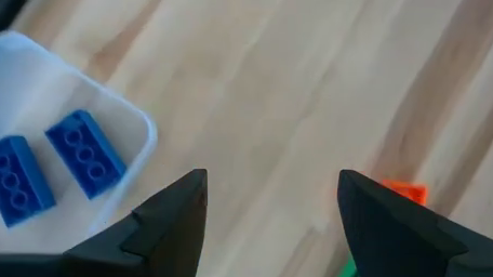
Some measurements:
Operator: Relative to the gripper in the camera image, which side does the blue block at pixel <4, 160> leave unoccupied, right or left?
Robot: right
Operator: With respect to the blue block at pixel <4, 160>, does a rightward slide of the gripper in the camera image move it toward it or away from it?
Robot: away from it
